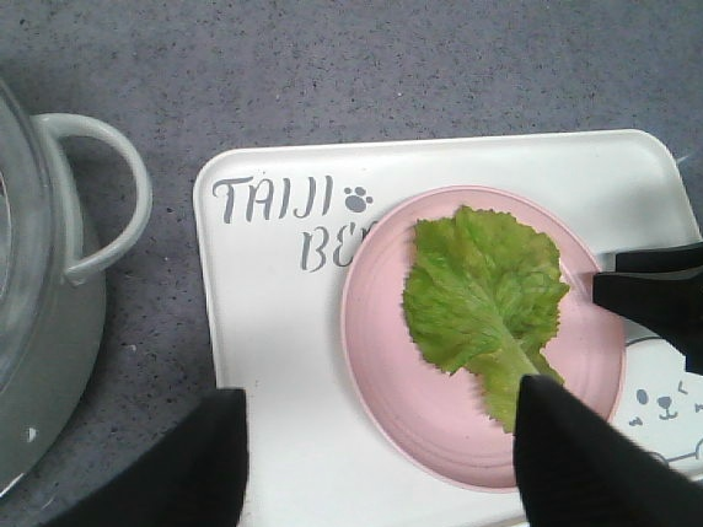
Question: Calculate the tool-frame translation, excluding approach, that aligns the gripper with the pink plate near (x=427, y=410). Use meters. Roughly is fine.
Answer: 0.04 meters right, then 0.15 meters down

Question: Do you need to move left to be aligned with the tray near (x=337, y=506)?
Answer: yes

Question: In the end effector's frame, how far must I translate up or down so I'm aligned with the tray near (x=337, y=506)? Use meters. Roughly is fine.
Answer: 0.18 meters down

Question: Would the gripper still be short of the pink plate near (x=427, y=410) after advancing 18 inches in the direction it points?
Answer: no

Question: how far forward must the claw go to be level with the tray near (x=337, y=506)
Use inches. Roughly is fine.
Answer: roughly 7 inches

